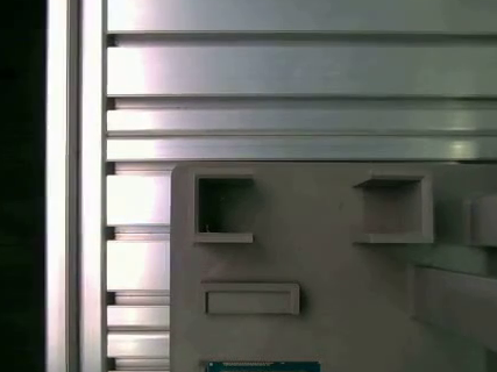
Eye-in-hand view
Is the breadth of the grey fixture block near (226,299) smaller than 3.5 cm?
Answer: Yes
Longest visible extent of the grey fixture block near (226,299)? In cm, please. No need to be exact. Number only.
Answer: 6
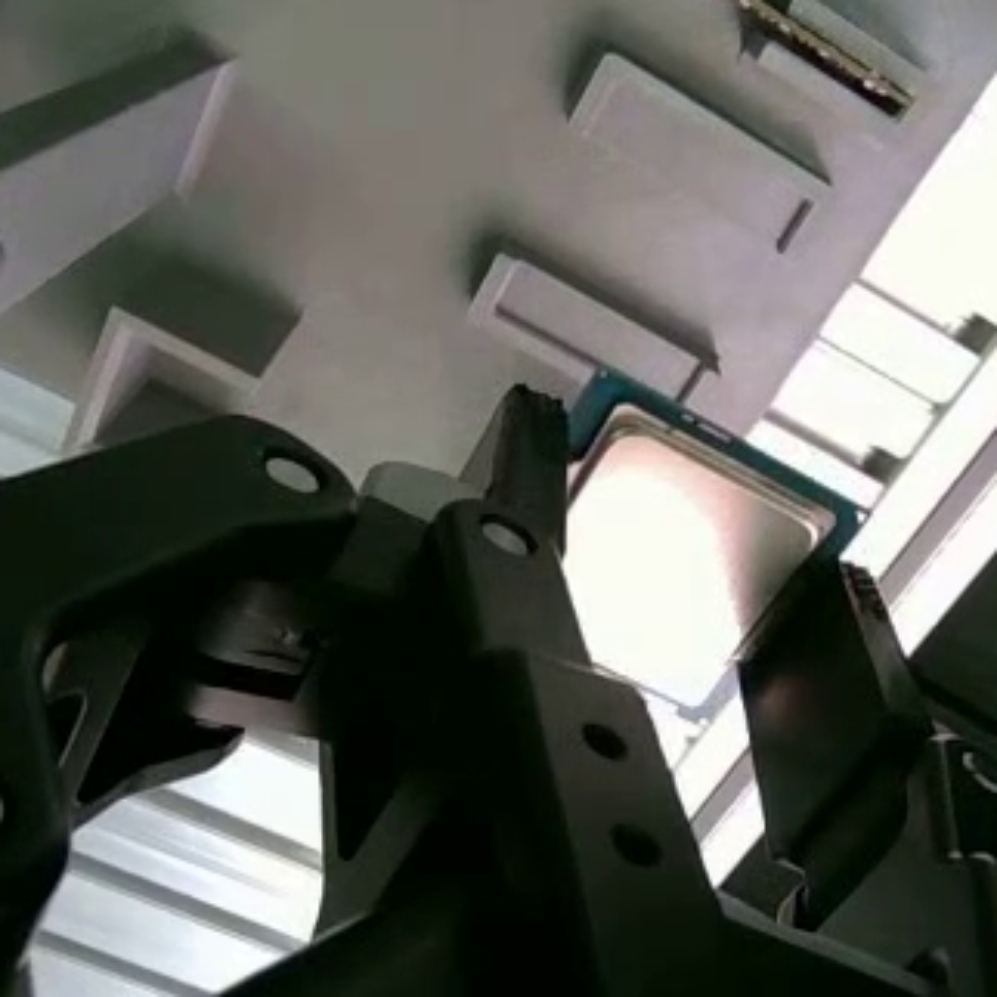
Is the breadth of the grey holder block near (630,113) smaller than 4 cm?
Answer: Yes
Longest visible extent of the grey holder block near (630,113)? In cm, please. No need to be exact. Number only.
Answer: 6
